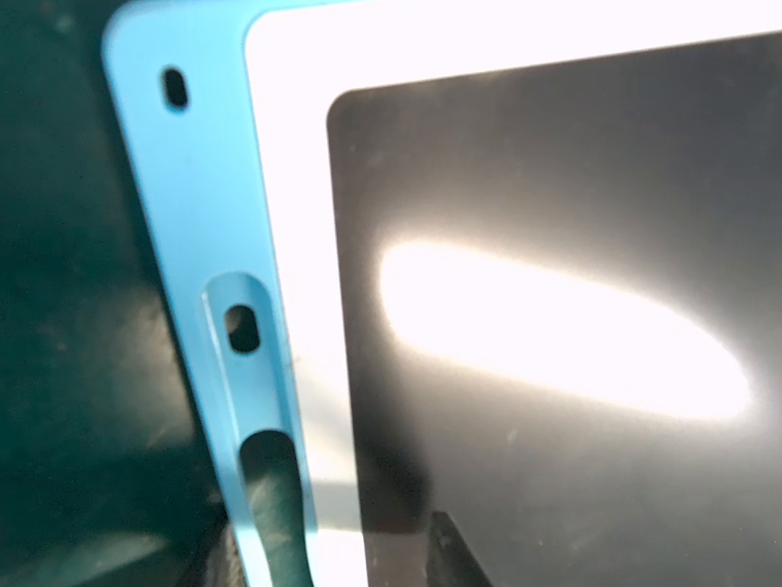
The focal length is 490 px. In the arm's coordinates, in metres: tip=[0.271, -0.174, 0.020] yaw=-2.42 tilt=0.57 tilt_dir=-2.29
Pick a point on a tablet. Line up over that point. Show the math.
Tablet: pixel (595, 225)
Spot straight below the gripper: (334, 513)
Gap right in the picture: about 0.038 m
Gap up in the picture: about 0.054 m
Picture right, in the arm's axes = (cos(yaw), sin(yaw)) = (cos(-2.42), sin(-2.42)) = (-0.751, -0.661)
Picture up, in the arm's axes = (-sin(yaw), cos(yaw)) = (0.661, -0.751)
Move = gap right * picture right + gap up * picture up = 0.038 * (-0.751, -0.661) + 0.054 * (0.661, -0.751) = (0.007, -0.066) m
New position = tip + move = (0.271, -0.174) + (0.007, -0.066) = (0.278, -0.240) m
Length of the move = sqrt(0.007^2 + (-0.066)^2) = 0.066 m
Lined up before moving (within 0.02 m)? 0.066 >= 0.02, so no
